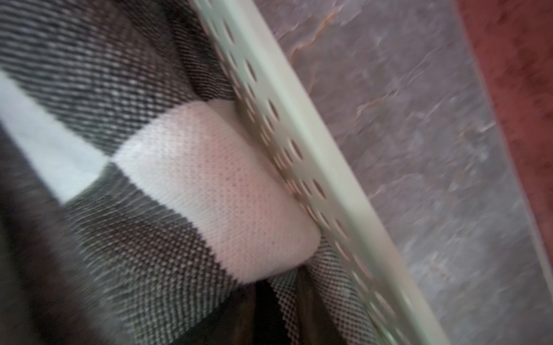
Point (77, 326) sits 10.8 cm from the camera.
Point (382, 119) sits 14.2 cm from the camera.
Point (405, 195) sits 14.1 cm from the camera.
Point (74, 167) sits 7.0 cm from the camera.
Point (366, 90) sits 14.2 cm from the camera.
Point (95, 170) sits 6.7 cm from the camera.
